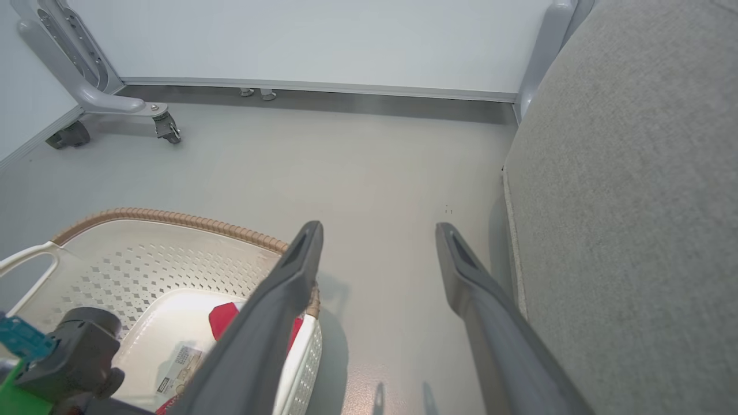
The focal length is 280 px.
1. How far off is the spot at (665, 367) from whoever took this picture?
10.5 cm.
2. How far from the camera would you say the spot at (176, 64) is?
I'd estimate 63.1 cm.
3. Where in the image do you see a grey seat, and how far from the camera (in cm)?
(634, 202), 13.8 cm
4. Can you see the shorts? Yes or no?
No
